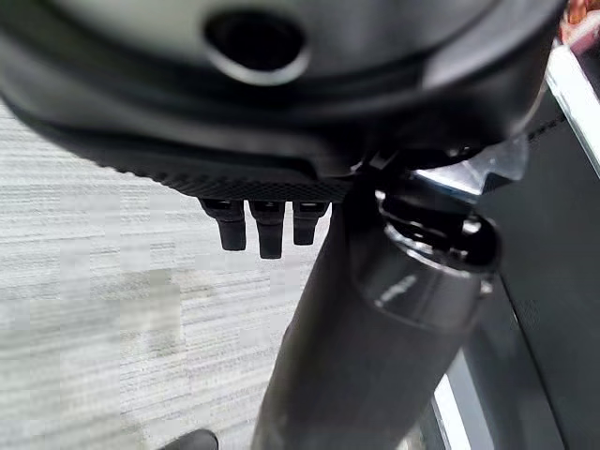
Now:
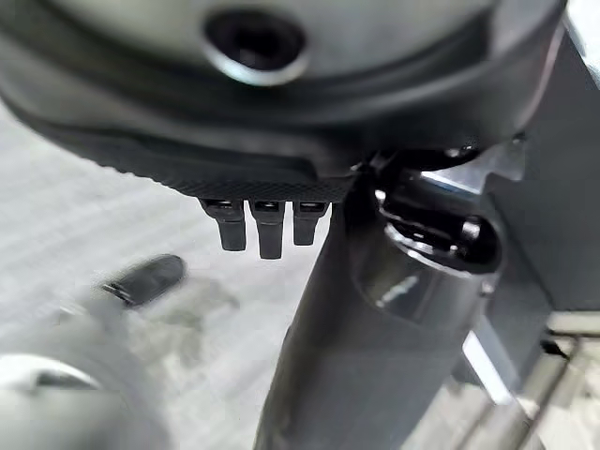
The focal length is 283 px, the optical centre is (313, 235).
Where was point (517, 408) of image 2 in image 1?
out of view
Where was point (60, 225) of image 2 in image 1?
[124, 395]
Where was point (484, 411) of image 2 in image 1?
out of view
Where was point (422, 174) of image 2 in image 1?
moved
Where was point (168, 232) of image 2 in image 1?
[217, 417]
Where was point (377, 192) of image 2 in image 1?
moved
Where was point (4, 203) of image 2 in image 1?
[83, 363]
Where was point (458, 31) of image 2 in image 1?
on the gripper
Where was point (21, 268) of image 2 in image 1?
[72, 436]
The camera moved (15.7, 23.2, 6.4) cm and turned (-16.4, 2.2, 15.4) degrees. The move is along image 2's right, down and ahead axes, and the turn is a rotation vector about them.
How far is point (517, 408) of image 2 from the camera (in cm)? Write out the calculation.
In image 1: out of view, so can't triangulate
Depth ≈ 84.7 cm
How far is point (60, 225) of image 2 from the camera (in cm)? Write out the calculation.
In image 1: (124, 395)
Lens distortion: small
Without the rotation = (124, 395) rotated by (16.4, -2.2, -15.4) degrees = (168, 343)
Parallax in y = 343 − 225 = 118 px
Pixels from centre = 343 − 235 = 108 px
Depth = (focal length × move down − pixels from centre × move ahead) ÷ parallax = (283 × 23.2 − 108 × 6.4) ÷ 118 = (6565.6 − 691.2) ÷ 118 = 5874.4 ÷ 118 = 49.8 cm
